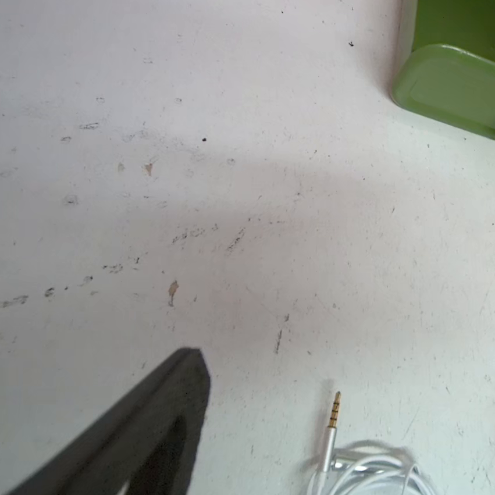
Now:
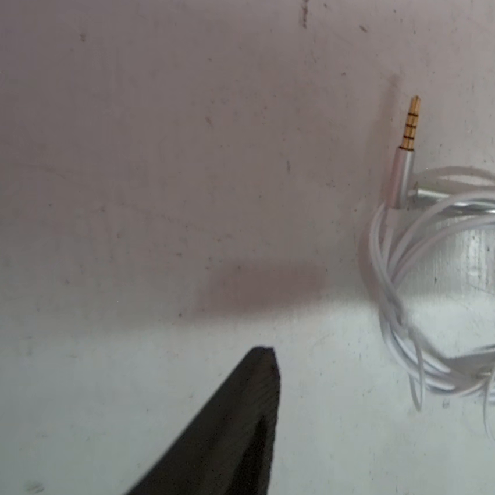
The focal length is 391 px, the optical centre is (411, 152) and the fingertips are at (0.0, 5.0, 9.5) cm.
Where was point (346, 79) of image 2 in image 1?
[296, 384]
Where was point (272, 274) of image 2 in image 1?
out of view
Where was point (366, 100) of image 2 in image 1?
[307, 397]
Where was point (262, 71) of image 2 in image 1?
[247, 381]
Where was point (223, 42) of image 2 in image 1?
[228, 364]
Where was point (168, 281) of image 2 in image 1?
out of view
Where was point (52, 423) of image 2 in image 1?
out of view
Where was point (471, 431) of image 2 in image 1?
out of view
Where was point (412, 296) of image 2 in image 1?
out of view
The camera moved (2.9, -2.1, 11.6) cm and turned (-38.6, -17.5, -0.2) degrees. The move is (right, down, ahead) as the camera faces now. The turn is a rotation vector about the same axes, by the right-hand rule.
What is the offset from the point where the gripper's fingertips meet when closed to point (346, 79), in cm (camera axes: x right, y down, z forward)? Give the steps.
In image 1: (296, 384)
Lens distortion: small
With the camera's turn undone = (296, 384) rotated by (38.6, 17.5, 0.2) degrees = (429, 93)
Shift in x = 429 - 346 = 83 px
Pixels from centre = 429 - 411 = 18 px
Depth = (focal length × move right - pixels from centre × move ahead) / shift = (391 × 2.9 - 18 × 11.6) / 83 = (1133.9 - 208.8) / 83 = 925.1 / 83 = 11.1 cm
Right of the camera ≈ -1.9 cm
Down from the camera ≈ -1.9 cm
Offset = (right, down, depth) - fingertips = (-1.9, -1.9, 11.1) - (0.0, 5.0, 9.5) = (-1.9, -6.9, 1.6) cm
If I closed now, would that point be between the fingertips? no
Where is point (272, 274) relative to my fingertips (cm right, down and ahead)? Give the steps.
In image 1: out of view, so can't triangulate
Depth ≈ 12.1 cm
Right of the camera ≈ -4.3 cm
Down from the camera ≈ 3.6 cm
Offset = (right, down, depth) - fingertips = (-4.3, 3.6, 12.1) - (0.0, 5.0, 9.5) = (-4.3, -1.4, 2.6) cm
If I closed now, would that point be between the fingertips? no
